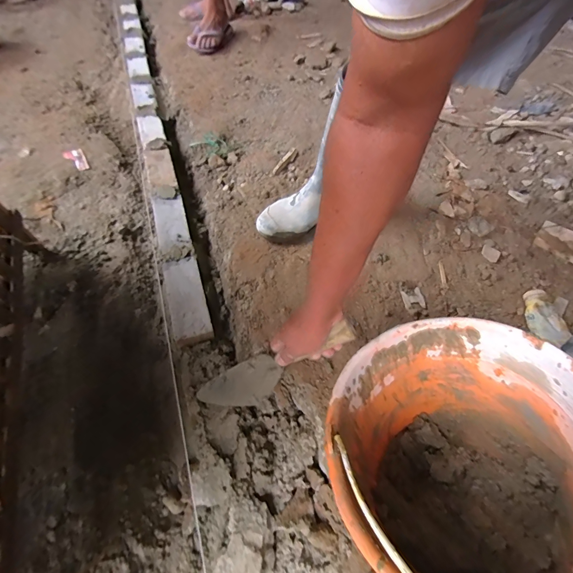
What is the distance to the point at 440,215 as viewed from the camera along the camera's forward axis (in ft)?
2.683

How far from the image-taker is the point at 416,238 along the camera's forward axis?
78.1 centimetres

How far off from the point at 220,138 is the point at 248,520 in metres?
0.987

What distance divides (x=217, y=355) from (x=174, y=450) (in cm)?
19.2

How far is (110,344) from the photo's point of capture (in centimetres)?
65.8

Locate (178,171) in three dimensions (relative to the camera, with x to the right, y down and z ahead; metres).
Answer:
(-0.313, -0.333, 0.945)

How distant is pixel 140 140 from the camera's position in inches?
39.51

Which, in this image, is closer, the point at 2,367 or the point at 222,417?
the point at 2,367

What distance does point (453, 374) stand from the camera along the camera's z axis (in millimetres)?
483

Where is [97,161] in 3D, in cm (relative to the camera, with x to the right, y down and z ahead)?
(-55.6, -36.8, 95.6)

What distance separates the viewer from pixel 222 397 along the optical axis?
1.882ft

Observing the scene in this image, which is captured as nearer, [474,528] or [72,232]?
[474,528]

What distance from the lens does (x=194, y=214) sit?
2.844 ft

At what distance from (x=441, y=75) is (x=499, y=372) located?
0.372 meters

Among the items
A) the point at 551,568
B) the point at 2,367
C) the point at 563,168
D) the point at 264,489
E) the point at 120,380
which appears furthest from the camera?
the point at 563,168

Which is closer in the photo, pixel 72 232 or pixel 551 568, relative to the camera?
pixel 551 568

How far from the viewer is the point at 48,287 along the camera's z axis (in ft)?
2.251

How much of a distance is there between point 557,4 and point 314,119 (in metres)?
0.742

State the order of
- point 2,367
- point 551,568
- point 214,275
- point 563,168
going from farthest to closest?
point 563,168, point 214,275, point 2,367, point 551,568

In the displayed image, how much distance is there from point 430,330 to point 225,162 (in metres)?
0.761

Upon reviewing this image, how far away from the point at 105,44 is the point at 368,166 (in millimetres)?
1717

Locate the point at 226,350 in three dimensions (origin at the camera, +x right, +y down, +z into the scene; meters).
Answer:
(-0.120, 0.128, 0.651)

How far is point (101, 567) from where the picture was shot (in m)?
0.483
